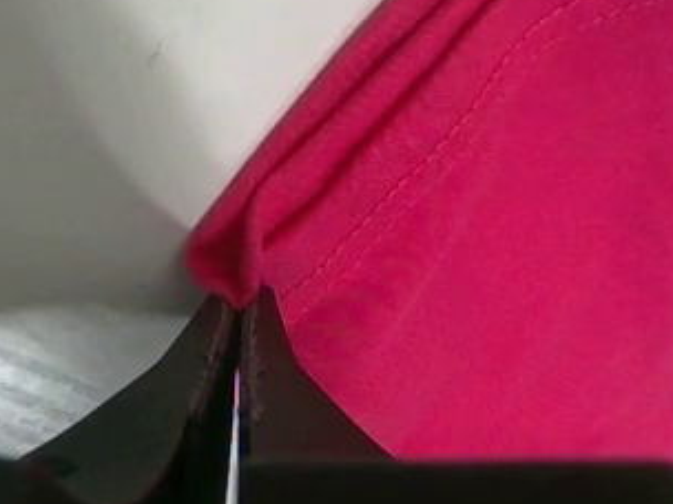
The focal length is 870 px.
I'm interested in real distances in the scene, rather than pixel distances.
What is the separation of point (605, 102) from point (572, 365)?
8.0 cm

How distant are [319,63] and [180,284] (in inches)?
1.67

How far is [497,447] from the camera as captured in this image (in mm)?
236

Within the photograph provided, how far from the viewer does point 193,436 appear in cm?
8.7

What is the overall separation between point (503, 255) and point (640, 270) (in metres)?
0.055

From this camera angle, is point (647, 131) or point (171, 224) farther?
point (647, 131)

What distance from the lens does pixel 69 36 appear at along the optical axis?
106 mm

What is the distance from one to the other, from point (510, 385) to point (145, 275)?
0.379ft

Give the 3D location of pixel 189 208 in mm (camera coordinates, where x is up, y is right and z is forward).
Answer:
(7, -23, 135)

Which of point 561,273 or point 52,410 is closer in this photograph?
point 52,410

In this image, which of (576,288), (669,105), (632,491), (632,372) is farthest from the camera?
(632,372)

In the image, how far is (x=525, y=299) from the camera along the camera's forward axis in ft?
0.674

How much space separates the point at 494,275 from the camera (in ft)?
0.633

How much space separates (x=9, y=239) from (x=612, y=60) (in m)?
0.122

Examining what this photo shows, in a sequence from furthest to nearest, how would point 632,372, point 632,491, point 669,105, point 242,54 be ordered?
point 632,372 > point 669,105 > point 242,54 > point 632,491

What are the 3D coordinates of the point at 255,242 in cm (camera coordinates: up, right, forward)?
(0.2, -1.3, 14.1)

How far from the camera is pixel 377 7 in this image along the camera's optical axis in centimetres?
13.6

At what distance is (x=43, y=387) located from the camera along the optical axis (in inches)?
5.37

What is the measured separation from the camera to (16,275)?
4.79 inches

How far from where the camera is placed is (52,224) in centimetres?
12.0

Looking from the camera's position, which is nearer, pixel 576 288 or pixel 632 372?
pixel 576 288

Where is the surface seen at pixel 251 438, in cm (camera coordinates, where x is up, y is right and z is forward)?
(-1.8, -0.8, 8.5)
